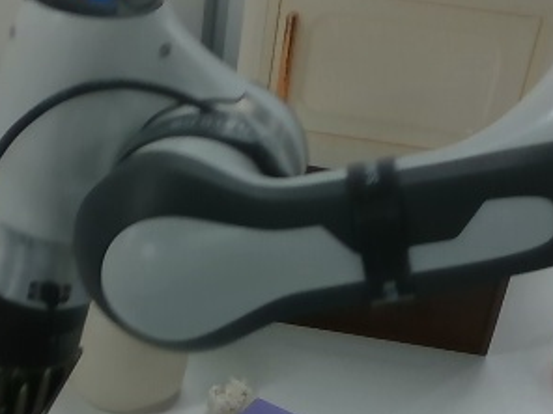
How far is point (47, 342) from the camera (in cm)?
69.1
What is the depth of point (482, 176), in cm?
49.8
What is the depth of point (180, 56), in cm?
58.9
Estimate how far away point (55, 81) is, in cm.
58.0
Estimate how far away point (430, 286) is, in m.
0.53
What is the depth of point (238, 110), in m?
0.59
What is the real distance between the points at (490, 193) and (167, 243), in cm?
14.5
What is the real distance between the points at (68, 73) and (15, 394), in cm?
23.3
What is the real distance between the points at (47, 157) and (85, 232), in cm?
7.7
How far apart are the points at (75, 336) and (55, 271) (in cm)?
7.2
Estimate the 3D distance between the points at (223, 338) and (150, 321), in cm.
3.9
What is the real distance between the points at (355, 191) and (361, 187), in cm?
0.3
